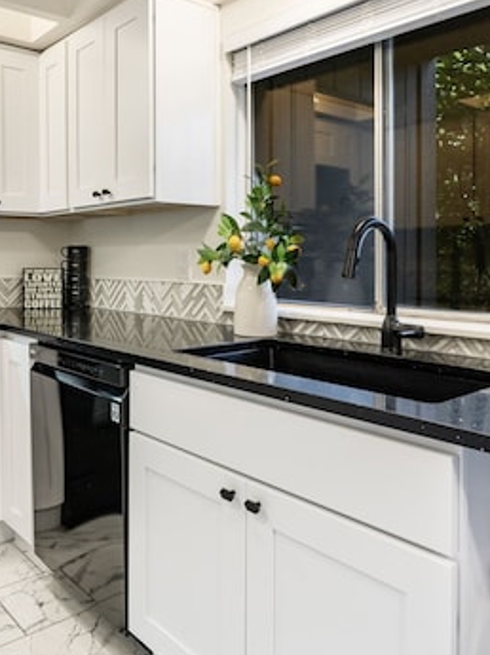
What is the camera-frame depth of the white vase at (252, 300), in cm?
205.3
